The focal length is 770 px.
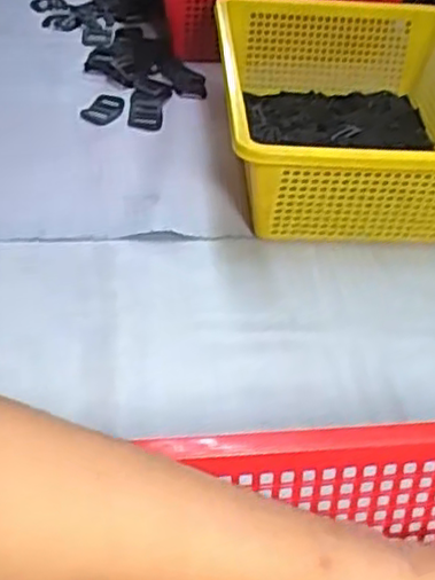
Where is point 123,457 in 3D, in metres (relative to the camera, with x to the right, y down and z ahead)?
(-0.029, 0.052, 0.239)

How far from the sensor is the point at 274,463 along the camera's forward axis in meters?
0.313

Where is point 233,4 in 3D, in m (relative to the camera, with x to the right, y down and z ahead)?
(0.016, -0.279, 0.733)

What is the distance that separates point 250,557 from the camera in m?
0.242

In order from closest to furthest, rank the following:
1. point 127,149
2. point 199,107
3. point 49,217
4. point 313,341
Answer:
point 313,341
point 49,217
point 127,149
point 199,107

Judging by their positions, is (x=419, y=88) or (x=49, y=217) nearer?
(x=49, y=217)

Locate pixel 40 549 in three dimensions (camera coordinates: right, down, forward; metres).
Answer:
(-0.049, 0.073, 0.219)

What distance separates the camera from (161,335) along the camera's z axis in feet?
1.771

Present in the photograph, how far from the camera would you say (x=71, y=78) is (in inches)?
32.22

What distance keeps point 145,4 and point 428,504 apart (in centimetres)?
81.4

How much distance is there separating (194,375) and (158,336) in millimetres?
41

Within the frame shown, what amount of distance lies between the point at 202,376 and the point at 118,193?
0.221 meters

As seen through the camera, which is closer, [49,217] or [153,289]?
[153,289]

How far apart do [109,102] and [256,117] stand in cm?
14.9

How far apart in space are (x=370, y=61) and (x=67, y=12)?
0.383 meters

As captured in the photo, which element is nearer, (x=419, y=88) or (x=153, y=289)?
(x=153, y=289)

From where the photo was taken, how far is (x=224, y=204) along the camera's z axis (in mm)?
641

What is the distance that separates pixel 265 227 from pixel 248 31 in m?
0.255

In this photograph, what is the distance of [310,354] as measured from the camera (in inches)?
21.01

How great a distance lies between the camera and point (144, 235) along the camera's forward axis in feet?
2.007

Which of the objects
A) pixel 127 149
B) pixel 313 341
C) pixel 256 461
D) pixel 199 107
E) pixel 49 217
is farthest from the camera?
pixel 199 107

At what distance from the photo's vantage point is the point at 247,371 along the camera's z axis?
1.719ft

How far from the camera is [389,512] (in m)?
0.337
